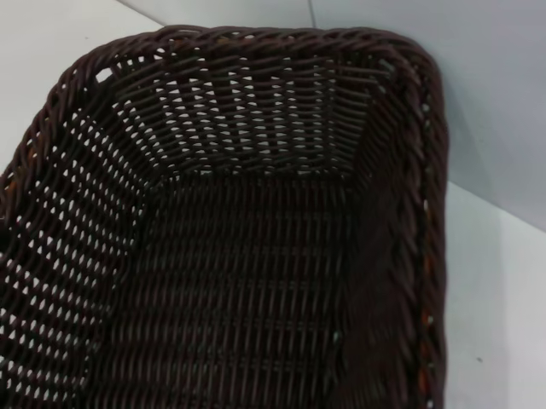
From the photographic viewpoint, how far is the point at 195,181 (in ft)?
1.413

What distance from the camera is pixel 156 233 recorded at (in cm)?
41.6

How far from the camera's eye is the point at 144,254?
0.407m

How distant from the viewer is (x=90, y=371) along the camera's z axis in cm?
36.6

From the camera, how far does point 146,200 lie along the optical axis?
0.423 metres

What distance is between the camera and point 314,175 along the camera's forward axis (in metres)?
0.409

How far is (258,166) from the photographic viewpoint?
0.414 metres

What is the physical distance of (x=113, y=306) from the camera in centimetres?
38.6
